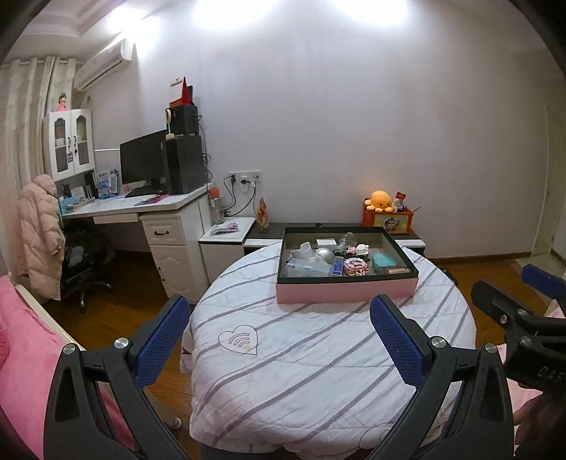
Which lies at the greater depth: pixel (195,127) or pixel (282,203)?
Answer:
pixel (282,203)
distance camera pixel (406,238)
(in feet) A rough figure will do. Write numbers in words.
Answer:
four feet
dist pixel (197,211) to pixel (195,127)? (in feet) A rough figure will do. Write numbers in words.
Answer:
two feet
